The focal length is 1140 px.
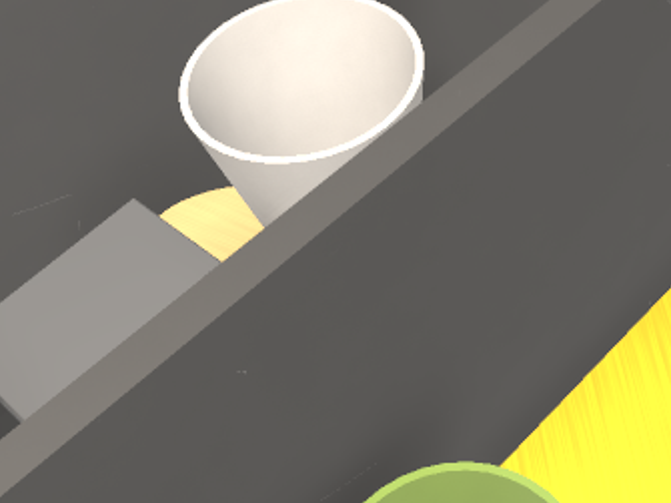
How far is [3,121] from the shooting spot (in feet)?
1.514

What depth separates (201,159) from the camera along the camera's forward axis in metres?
0.547

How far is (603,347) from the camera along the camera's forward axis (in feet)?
1.663

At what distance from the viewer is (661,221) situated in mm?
474

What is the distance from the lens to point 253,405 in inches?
12.97

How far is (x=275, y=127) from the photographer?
48.0cm

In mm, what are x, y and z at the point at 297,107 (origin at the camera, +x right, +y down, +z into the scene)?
(-15, -60, 480)

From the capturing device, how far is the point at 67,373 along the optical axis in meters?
0.417

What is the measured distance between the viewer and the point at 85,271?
44.7cm

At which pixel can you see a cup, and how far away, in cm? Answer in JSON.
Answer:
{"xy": [299, 91], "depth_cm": 47.6}
